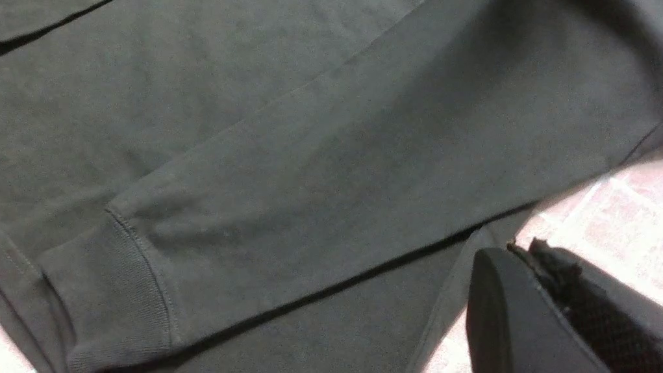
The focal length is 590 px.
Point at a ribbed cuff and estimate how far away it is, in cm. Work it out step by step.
Location: (97, 270)
Edges: (63, 306), (155, 281)
Span in the image = √((155 − 63)² + (306 − 281)²) = 95 px
Real span ≈ 5.3 cm
Depth = focal length × real span ÷ span in the image = 590 × 5.3 ÷ 95 = 32.9 cm
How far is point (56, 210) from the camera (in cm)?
37.2
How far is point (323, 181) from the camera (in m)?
0.372
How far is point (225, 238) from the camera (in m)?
0.356
